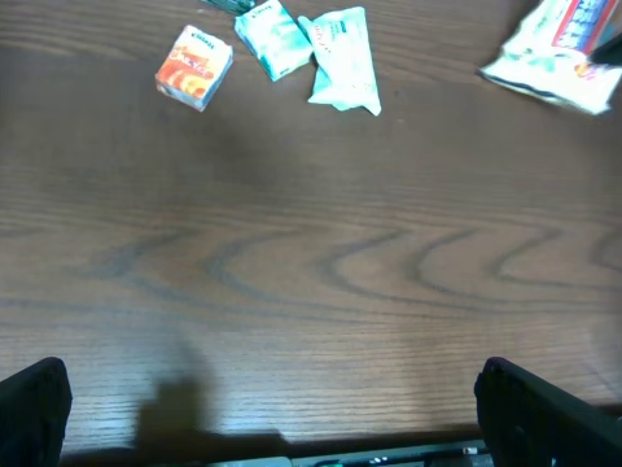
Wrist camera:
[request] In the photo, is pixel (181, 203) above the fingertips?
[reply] yes
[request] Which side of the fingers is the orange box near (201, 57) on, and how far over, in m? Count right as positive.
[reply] -0.067
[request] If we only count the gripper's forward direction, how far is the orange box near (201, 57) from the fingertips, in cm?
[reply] 38.5
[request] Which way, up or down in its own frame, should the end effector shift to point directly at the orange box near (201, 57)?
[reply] up
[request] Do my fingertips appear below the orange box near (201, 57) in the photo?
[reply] yes
